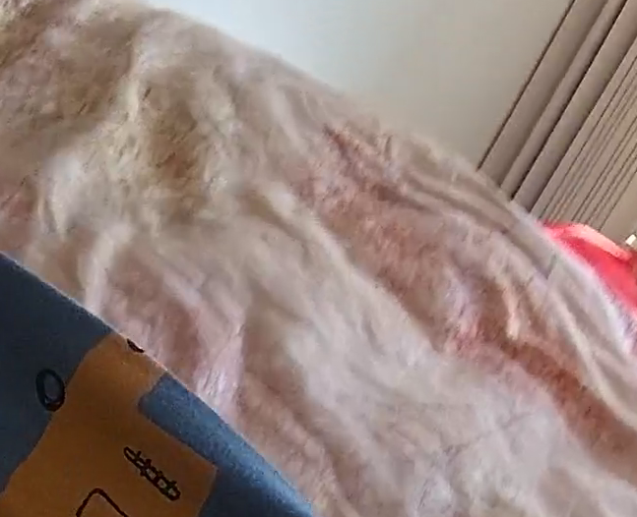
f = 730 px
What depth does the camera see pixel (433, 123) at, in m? That's 2.447 m.
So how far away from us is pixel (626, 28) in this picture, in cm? I'd say 237.0 cm.
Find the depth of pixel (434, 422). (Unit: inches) 13.8 in.
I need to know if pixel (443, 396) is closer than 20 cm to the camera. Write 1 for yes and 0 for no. 0
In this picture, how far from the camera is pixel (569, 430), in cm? That's 41.6 cm.
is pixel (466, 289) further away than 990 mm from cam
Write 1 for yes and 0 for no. 0
